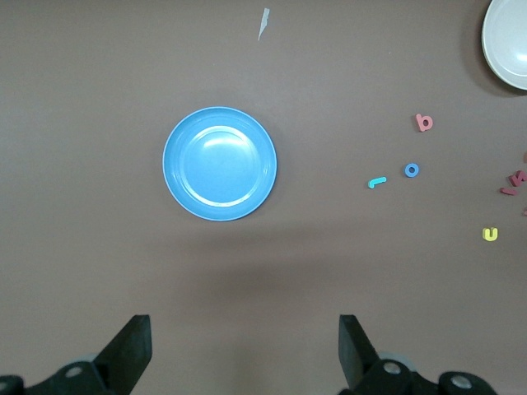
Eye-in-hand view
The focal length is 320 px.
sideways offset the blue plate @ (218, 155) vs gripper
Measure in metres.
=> left: 0.075
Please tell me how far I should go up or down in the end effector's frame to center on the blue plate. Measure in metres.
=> up: 0.107
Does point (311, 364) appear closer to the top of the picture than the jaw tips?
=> no
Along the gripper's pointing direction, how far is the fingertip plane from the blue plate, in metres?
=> 0.417
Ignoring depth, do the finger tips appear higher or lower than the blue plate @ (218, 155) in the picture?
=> lower
